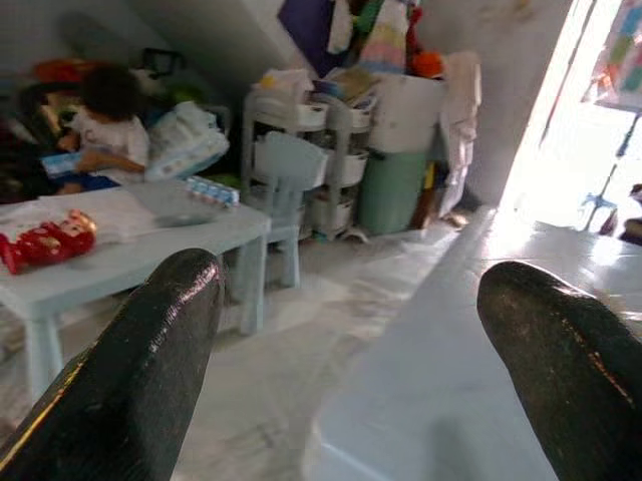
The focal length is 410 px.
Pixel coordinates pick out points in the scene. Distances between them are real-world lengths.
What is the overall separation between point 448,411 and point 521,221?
1.947ft

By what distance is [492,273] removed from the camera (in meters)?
0.100

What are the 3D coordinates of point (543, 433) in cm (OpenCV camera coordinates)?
(4.3, 3.8, 7.9)

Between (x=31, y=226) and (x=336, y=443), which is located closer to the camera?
(x=336, y=443)

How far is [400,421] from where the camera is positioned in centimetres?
27.5

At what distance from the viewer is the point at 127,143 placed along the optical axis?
4.671 ft

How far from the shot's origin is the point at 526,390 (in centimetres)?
8.4

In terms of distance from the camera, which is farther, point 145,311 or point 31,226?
point 31,226

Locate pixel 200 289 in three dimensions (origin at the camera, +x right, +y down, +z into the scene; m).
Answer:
(-0.025, 0.010, 0.084)

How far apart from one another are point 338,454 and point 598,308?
21.9 centimetres

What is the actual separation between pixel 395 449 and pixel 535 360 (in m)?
0.206

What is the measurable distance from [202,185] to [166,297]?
1288 mm

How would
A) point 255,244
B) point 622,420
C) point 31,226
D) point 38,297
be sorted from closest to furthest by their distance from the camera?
1. point 622,420
2. point 38,297
3. point 31,226
4. point 255,244

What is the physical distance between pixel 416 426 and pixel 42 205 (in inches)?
47.11

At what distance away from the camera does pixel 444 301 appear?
0.436m

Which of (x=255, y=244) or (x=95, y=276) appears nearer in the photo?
(x=95, y=276)

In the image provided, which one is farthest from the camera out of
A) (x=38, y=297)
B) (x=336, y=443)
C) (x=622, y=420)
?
(x=38, y=297)

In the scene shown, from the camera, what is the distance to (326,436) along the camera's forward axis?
0.258m

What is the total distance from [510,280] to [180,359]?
71mm

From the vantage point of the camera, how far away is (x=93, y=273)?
0.877 meters

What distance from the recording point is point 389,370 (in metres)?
0.321

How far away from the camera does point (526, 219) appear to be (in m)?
0.804

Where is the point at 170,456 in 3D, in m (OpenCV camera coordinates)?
(-0.028, 0.040, 0.074)
